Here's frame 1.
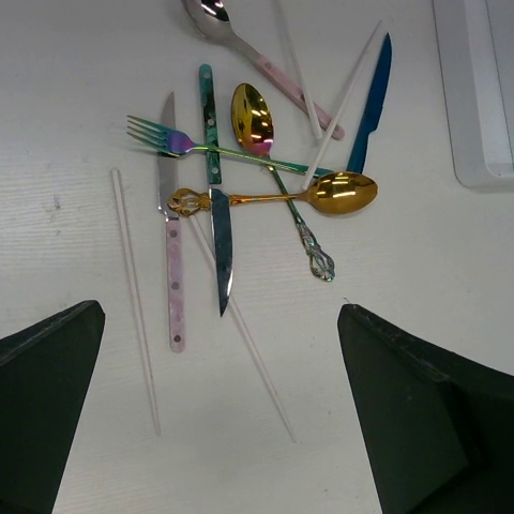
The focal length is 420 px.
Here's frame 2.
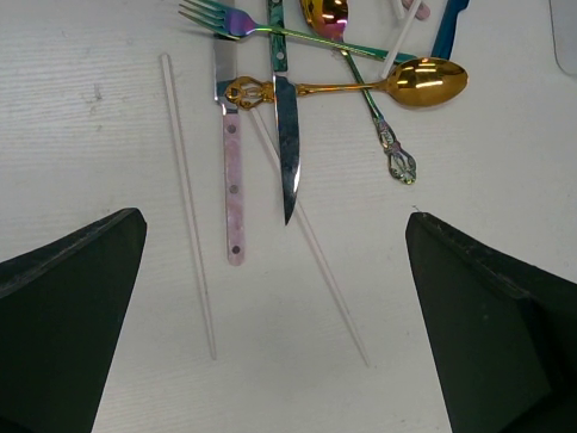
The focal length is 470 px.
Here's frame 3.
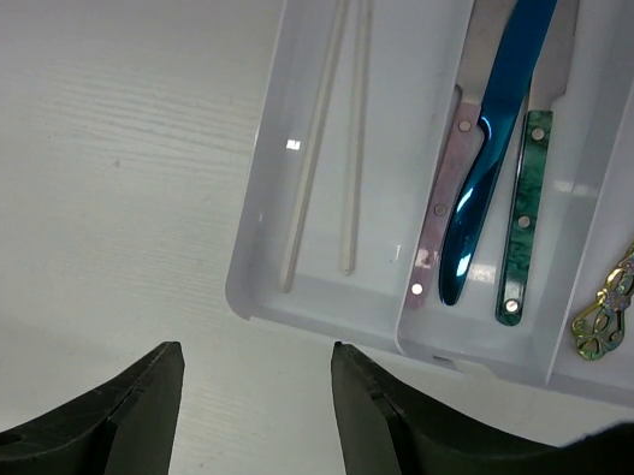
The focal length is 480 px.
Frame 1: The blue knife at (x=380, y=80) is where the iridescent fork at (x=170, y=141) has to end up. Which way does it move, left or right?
right
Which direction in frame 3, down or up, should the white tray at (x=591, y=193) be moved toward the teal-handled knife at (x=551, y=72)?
up
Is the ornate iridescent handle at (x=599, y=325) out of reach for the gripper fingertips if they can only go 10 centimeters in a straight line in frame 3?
yes
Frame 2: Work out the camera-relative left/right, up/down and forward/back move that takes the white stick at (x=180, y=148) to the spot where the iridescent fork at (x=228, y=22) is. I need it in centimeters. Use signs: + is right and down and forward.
(3.4, -9.8, 1.0)
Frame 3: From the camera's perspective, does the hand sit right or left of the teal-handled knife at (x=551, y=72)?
left
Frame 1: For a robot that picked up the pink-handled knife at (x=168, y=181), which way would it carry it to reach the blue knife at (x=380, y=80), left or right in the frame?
right
